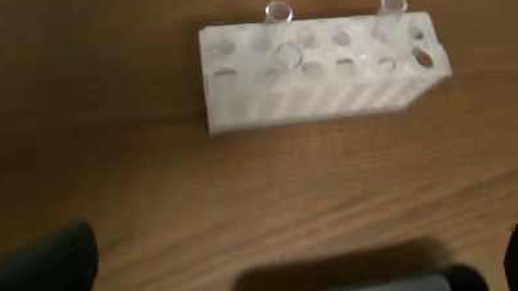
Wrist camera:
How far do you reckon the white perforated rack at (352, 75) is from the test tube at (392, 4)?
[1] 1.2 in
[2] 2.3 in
[2]
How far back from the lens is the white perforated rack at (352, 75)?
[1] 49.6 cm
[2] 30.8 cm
[2]
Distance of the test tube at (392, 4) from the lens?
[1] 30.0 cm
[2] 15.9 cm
[1]
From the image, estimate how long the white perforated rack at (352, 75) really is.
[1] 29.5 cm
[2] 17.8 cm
[2]
